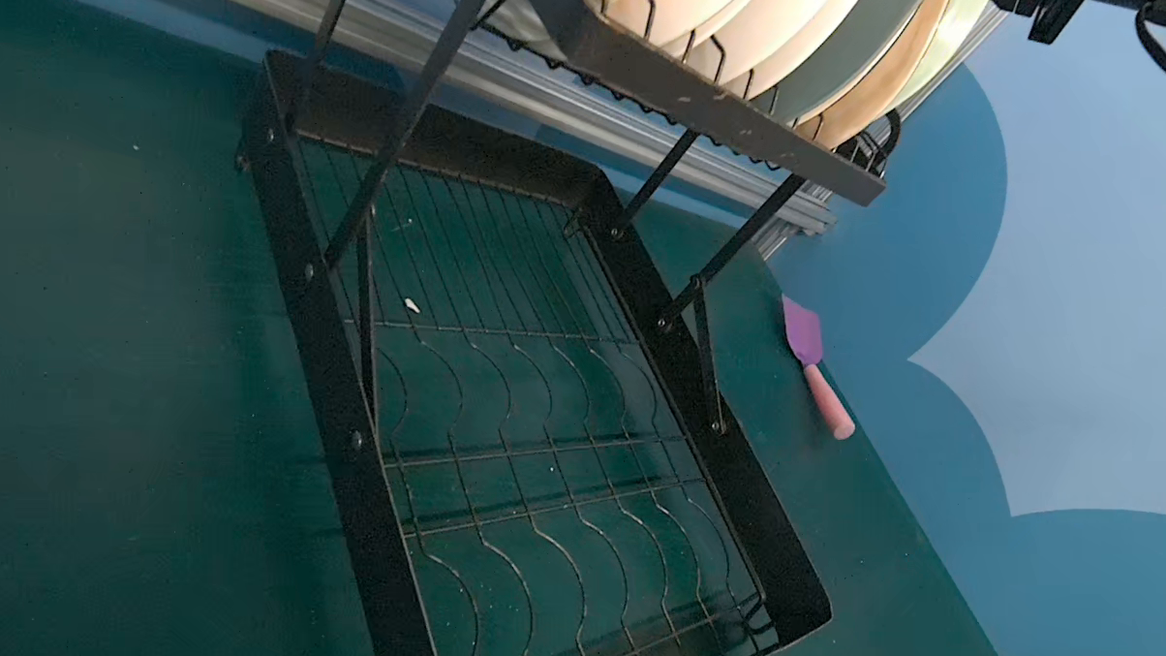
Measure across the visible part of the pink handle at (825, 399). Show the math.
Physical size ≈ 8.8 cm
Edge pixels: (804, 367), (848, 436)
Size in the image = √((848 - 804)² + (436 - 367)²) = 82 px
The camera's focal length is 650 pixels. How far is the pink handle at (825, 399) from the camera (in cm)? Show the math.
Distance = focal length · physical size / size in the image = 650 · 8.8 / 82 = 69.8 cm
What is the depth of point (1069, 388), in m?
0.700
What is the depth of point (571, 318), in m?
0.528
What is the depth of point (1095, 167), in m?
0.687
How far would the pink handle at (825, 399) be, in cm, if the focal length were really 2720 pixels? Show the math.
Distance = focal length · physical size / size in the image = 2720 · 8.8 / 82 = 291.9 cm
